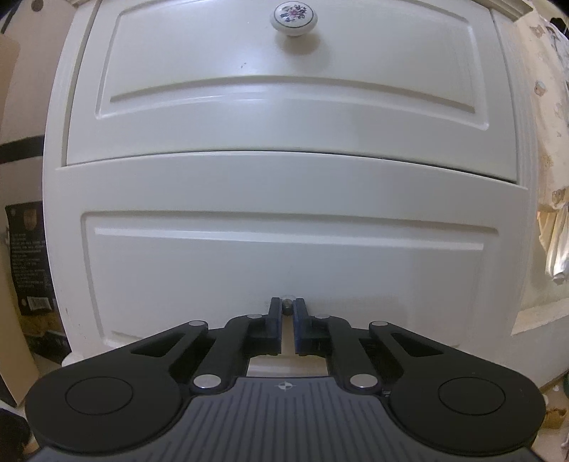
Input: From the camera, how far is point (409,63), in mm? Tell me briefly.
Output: Close to 122 millimeters.
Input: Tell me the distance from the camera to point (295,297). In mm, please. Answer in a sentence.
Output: It's about 149 millimeters away.
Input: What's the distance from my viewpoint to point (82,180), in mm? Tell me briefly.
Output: 140 millimeters, roughly.
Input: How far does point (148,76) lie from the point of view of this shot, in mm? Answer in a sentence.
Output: Its depth is about 127 millimeters.
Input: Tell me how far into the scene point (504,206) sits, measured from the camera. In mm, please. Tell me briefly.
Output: 133 millimeters from the camera.
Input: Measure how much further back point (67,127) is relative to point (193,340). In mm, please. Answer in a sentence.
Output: Point (67,127) is 47 millimeters farther back.
